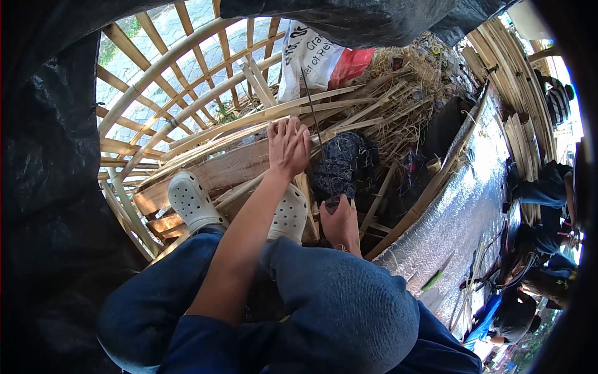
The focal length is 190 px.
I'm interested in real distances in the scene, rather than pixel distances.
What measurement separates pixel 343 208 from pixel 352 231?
0.177 feet

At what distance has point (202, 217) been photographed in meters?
0.422

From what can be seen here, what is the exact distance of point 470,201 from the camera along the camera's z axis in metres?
0.483

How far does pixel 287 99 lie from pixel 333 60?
0.228 m

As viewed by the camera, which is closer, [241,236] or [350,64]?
[241,236]

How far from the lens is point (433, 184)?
49.7 centimetres

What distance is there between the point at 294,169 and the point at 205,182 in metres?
0.253

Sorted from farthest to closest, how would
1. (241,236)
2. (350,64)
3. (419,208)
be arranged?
1. (350,64)
2. (419,208)
3. (241,236)

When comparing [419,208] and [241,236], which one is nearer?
[241,236]

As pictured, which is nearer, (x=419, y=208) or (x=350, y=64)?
(x=419, y=208)

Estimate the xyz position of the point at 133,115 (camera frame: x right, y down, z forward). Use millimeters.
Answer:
(-1778, -749, 1423)

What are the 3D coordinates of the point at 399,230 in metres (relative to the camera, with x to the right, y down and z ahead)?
(0.295, 0.132, 0.484)

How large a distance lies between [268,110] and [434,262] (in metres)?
0.785

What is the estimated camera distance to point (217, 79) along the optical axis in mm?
1550

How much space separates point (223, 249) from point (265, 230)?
0.266ft

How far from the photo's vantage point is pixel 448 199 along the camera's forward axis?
0.472m

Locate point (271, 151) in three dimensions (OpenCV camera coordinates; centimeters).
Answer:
(-5.4, -7.1, 41.1)

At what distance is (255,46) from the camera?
1.839ft

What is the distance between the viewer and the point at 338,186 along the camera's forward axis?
2.035 feet

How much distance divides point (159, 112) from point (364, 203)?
33.59 inches

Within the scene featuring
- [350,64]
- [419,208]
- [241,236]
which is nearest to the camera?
[241,236]

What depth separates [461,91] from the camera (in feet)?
3.654

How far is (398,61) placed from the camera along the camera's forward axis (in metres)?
0.863
